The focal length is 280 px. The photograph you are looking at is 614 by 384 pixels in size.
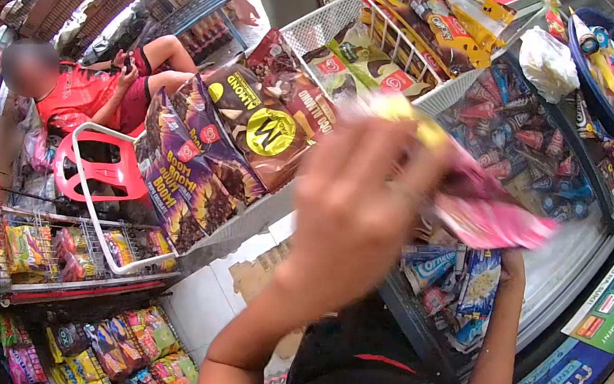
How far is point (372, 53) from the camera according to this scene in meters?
0.367

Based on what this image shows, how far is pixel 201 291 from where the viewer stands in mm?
1435

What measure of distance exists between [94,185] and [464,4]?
1735 mm

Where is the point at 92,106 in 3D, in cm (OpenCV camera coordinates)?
(-106.8, -41.5, 103.1)

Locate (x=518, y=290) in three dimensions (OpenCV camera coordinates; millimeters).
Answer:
(324, 154, 318)

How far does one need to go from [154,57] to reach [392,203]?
1.562m

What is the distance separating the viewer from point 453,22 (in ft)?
0.817

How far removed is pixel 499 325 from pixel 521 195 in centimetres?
50.6

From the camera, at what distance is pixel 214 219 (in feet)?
0.910

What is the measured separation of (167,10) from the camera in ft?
4.454

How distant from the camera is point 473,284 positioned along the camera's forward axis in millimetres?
331

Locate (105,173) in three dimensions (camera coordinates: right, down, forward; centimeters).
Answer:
(-99.4, -8.9, 111.0)

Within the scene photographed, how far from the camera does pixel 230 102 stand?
0.946 ft

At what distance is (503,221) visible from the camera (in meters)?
0.123

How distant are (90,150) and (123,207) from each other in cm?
38.5

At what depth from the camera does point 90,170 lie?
1029mm
